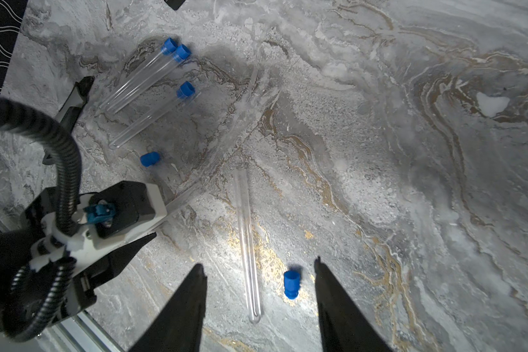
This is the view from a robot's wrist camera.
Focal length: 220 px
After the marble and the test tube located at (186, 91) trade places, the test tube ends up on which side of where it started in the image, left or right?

Right.

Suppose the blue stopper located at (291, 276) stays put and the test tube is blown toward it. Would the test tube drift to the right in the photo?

Yes.

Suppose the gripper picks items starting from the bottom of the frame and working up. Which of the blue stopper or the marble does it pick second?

The marble.

